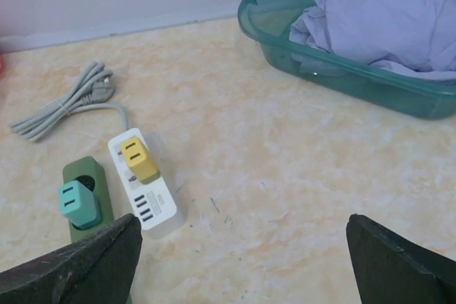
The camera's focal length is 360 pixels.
I need to know whether the green power strip is less than 20 cm from the hand's fingertips.
No
Looking at this frame, how far are the fingertips from the teal plug seen at (77, 200) (centimeters)?
About 31.9 cm
How long is a straight line from the fingertips to the yellow plug seen at (134, 150) (centimeters)?
About 31.2 cm
